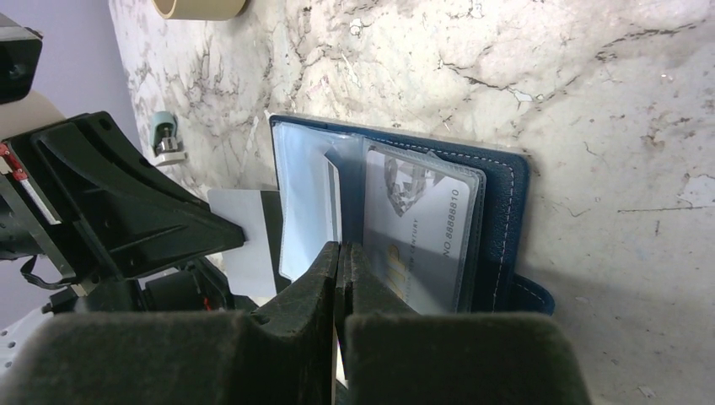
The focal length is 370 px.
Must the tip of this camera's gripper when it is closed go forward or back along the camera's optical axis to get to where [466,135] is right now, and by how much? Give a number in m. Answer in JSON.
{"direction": "back", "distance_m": 0.023}

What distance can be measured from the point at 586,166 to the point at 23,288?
0.787 meters

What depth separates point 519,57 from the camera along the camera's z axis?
0.349ft

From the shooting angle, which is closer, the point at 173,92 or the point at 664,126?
the point at 664,126

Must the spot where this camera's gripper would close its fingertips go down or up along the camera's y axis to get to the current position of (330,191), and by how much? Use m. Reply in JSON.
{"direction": "up", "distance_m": 0.024}

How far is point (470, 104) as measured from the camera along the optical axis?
122mm

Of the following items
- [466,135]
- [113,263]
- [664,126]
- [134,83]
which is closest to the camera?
[664,126]

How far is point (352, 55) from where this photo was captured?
0.530 feet

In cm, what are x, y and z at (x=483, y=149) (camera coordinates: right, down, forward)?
(4.1, -1.8, 12.1)

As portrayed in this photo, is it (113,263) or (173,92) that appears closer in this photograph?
(113,263)

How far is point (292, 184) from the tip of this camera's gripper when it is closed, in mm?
69

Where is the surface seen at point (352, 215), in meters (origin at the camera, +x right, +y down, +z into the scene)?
(-0.004, 0.005, 0.171)

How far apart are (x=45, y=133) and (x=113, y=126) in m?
0.044

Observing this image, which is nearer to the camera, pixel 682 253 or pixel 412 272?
pixel 682 253

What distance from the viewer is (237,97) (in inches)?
10.43

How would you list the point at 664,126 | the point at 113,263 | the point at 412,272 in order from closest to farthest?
1. the point at 664,126
2. the point at 412,272
3. the point at 113,263

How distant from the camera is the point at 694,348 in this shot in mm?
91

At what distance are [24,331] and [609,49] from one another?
0.507 meters

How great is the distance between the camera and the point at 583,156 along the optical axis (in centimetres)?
10.0

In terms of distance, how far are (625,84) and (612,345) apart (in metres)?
0.073

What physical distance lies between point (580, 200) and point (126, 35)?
1.999ft

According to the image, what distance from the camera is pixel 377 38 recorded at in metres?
0.147

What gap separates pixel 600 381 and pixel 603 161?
0.068 metres

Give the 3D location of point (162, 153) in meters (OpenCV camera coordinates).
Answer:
(-0.224, -0.059, 0.411)

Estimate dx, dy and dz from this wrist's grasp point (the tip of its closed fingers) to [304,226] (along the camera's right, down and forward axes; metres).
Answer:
(-0.023, -0.007, 0.051)

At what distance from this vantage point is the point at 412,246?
5.82 inches

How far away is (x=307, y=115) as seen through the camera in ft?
0.655
